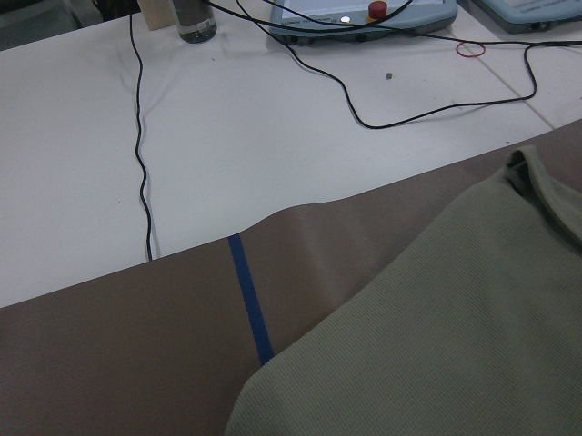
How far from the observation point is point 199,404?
276 millimetres

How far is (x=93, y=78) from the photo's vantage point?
2.340 ft

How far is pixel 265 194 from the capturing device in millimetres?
514

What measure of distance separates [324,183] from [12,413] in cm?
36.9

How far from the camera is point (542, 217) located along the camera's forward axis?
326 mm

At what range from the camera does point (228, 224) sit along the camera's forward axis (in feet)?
1.616

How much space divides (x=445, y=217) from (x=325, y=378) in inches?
6.27

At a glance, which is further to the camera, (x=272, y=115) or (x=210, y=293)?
(x=272, y=115)

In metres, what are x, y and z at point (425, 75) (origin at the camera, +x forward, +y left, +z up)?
(0.615, -0.194, 0.211)

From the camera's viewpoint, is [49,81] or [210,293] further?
[49,81]

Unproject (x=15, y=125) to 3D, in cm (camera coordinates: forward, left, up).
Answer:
(65.7, 43.1, 14.8)

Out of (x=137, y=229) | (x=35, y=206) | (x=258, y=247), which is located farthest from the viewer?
(x=35, y=206)

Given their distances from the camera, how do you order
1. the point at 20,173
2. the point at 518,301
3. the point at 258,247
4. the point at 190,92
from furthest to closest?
the point at 190,92 > the point at 20,173 > the point at 258,247 > the point at 518,301

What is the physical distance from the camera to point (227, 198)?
51.8 cm

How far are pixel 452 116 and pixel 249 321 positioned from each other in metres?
0.408

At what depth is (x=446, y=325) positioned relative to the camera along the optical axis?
0.287 m

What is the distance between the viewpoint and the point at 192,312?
0.315 meters

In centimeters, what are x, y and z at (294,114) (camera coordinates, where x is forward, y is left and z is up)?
(59.8, -0.4, 14.9)

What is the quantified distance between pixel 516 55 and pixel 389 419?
1.906 feet

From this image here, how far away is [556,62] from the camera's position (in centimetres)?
60.1

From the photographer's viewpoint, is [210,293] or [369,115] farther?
[369,115]

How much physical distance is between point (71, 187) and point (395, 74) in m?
0.482

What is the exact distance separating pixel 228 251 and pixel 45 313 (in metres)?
0.150
